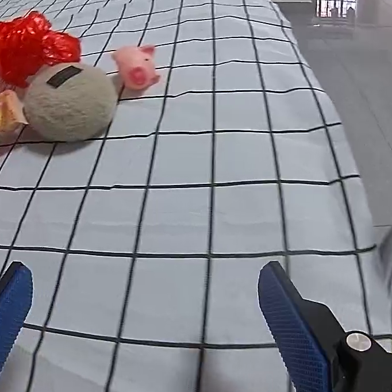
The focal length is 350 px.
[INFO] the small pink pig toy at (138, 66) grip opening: 3 cm
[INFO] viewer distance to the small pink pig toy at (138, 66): 26 cm
